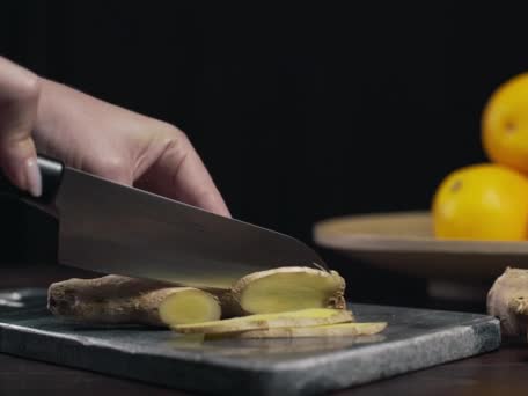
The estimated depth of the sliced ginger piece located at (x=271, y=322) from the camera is 78.6 cm.
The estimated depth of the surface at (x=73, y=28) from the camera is 139.8 cm.
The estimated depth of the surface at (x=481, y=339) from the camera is 81.6 cm.
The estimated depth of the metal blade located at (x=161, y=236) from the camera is 85.3 cm.
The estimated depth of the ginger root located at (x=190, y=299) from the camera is 81.9 cm.
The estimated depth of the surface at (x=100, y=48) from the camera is 140.9 cm.
